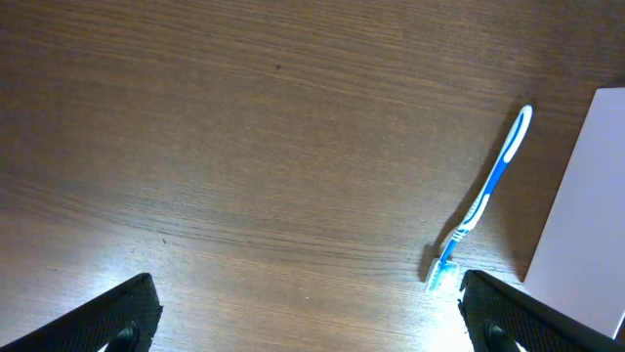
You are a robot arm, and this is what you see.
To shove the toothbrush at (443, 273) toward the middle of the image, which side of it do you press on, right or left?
right
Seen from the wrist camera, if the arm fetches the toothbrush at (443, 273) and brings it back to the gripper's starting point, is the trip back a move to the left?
yes
